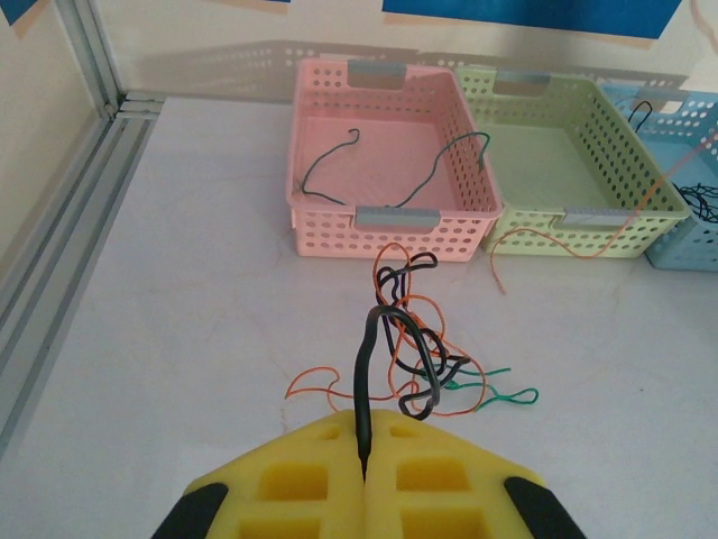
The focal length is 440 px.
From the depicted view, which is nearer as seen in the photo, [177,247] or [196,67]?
[177,247]

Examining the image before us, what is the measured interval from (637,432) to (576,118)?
1.525 feet

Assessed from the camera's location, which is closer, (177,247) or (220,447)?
(220,447)

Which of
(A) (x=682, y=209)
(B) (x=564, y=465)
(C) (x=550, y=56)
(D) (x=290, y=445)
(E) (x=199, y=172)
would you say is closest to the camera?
(D) (x=290, y=445)

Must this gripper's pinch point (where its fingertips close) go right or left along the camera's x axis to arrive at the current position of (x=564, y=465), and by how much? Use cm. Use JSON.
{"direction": "right", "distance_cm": 16.7}

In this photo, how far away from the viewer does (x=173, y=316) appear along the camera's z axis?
16.12 inches

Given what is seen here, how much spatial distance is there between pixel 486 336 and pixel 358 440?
1.235 feet

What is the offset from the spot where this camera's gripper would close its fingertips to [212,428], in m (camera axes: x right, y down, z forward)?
(-0.118, 0.092, 0.255)

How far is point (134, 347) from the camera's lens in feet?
1.265

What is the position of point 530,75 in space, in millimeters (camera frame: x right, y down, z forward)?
(241, -273, 619)

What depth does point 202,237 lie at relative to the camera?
47.4 centimetres

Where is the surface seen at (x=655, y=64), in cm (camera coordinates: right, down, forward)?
(46.0, -31.7, 67.8)

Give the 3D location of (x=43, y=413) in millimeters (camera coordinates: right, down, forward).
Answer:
(-248, 113, 342)

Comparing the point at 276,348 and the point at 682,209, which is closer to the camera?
the point at 276,348

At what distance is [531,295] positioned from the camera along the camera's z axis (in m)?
0.470

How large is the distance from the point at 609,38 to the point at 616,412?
550 millimetres

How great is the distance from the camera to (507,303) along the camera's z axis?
18.13 inches

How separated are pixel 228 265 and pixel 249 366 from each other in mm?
119

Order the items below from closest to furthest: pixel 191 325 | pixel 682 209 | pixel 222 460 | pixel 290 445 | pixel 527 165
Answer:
pixel 290 445, pixel 222 460, pixel 191 325, pixel 682 209, pixel 527 165

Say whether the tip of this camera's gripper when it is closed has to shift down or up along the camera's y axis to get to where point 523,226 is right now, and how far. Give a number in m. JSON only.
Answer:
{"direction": "up", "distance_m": 0.079}

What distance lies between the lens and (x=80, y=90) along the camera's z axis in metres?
0.602

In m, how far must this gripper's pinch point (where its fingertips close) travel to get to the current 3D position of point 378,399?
0.295

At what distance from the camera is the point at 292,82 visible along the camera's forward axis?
2.210 ft

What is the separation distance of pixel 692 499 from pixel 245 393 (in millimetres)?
374

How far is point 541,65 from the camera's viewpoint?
671 millimetres

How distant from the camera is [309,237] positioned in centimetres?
44.2

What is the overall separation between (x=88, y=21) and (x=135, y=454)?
1.841 feet
